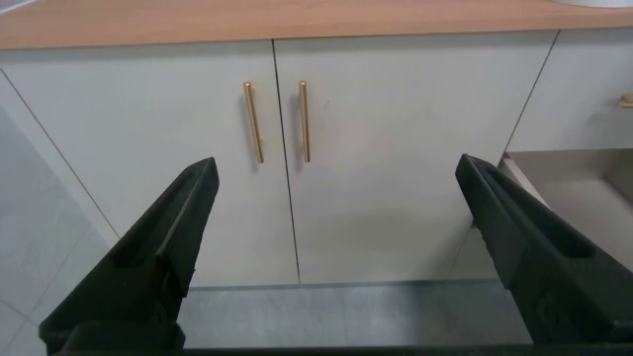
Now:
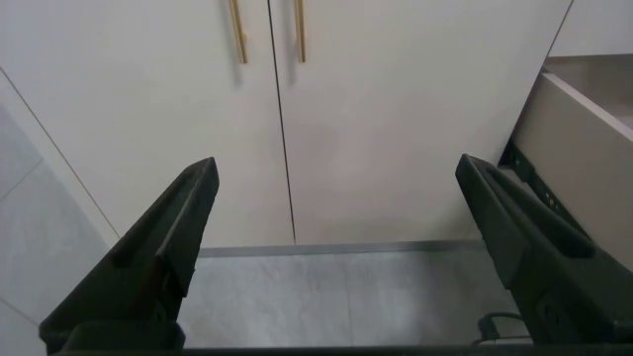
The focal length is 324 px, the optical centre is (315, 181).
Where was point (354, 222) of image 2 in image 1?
[350, 266]
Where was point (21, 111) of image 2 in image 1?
[77, 191]
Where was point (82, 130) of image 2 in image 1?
[125, 203]
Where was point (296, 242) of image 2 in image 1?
[300, 281]
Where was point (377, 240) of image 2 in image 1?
[370, 279]
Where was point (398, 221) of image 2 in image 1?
[388, 265]
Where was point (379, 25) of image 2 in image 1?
[369, 131]
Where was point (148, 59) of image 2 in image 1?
[183, 156]
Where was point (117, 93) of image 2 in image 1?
[155, 178]
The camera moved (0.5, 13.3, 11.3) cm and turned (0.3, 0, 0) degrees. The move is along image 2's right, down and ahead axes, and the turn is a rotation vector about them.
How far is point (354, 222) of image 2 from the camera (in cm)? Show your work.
In image 1: (350, 266)
Lens distortion: small
Without the rotation = (350, 266) rotated by (-0.3, 0, 0) degrees = (350, 268)
Parallax in y = 268 − 222 = 46 px
Pixels from centre = 268 − 181 = 87 px
Depth = (focal length × move down − pixels from centre × move ahead) / parallax = (324 × 13.3 − 87 × 11.3) / 46 = (4309.2 − 983.1) / 46 = 3326.1 / 46 = 72.3 cm
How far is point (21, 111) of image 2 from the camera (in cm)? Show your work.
In image 1: (77, 191)
Lens distortion: small
Without the rotation = (77, 191) rotated by (-0.3, 0, 0) degrees = (77, 193)
Parallax in y = 193 − 111 = 82 px
Pixels from centre = 193 − 181 = 12 px
Depth = (focal length × move down − pixels from centre × move ahead) / parallax = (324 × 13.3 − 12 × 11.3) / 82 = (4309.2 − 135.6) / 82 = 4173.6 / 82 = 50.9 cm
